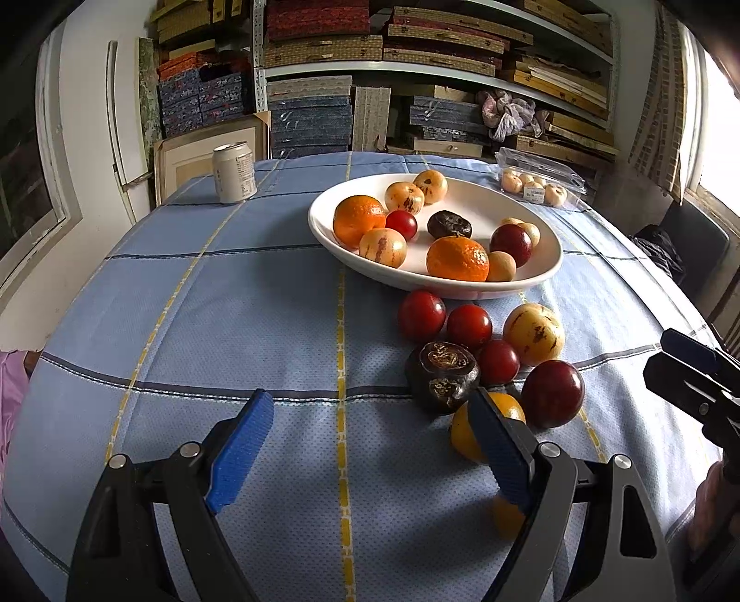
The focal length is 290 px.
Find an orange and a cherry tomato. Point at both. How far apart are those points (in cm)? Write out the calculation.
Orange: at (456, 258), depth ≈ 18.5 cm
Cherry tomato: at (422, 312), depth ≈ 17.3 cm
Difference in the image plane ≈ 4.6 cm
Depth difference = 18.5 − 17.3 = 1.2 cm
Straight-line distance = √(difference in the image plane² + depth difference²) = √(4.6² + 1.2²) = 4.8 cm
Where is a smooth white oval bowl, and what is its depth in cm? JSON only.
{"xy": [481, 205], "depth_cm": 33.5}
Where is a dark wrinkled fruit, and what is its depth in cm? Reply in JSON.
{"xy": [443, 224], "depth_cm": 25.5}
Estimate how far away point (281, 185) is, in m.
0.42
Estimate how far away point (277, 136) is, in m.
1.11
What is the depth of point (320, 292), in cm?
22.4
